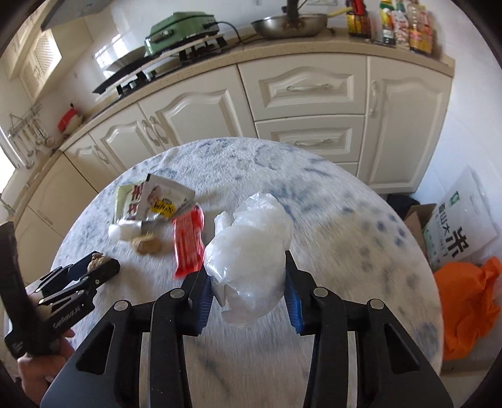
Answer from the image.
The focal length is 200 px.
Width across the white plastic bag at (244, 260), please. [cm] 4.2 centimeters
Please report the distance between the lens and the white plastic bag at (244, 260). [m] 0.091 meters
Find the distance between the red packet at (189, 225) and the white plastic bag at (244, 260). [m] 0.100 meters
